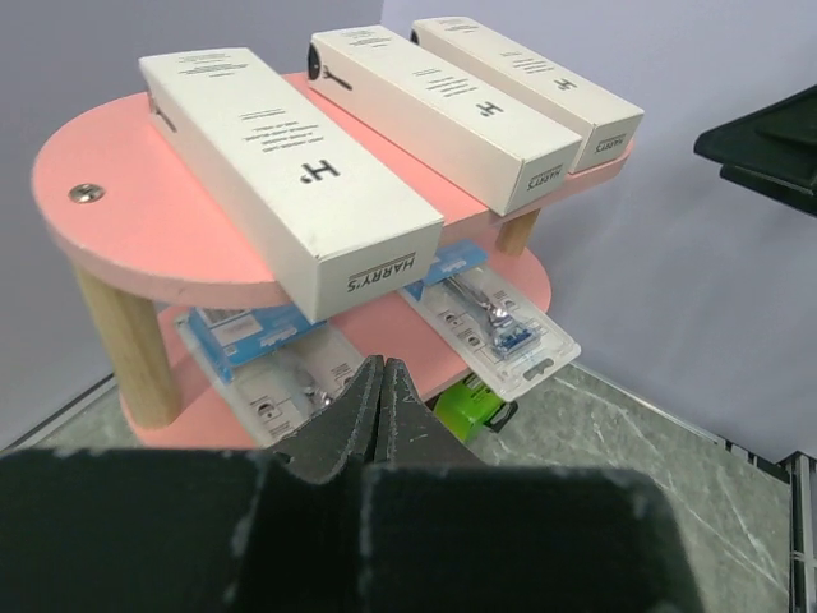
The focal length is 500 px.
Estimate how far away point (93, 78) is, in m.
0.377
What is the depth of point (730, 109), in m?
0.487
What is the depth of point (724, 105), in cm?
48.8
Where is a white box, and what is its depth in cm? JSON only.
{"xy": [345, 235], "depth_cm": 17.3}
